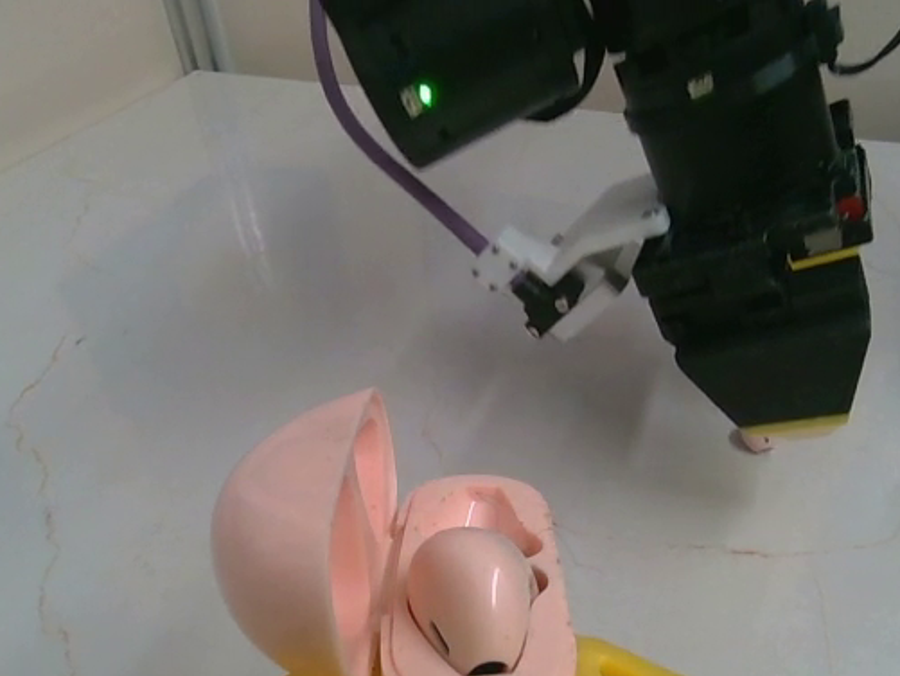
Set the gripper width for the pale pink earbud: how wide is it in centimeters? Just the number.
1.3
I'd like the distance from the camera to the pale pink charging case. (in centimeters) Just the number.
6.7
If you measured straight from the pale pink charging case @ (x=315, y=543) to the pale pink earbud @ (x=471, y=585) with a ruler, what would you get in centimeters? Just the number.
1.6
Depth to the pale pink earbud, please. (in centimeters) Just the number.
7.1
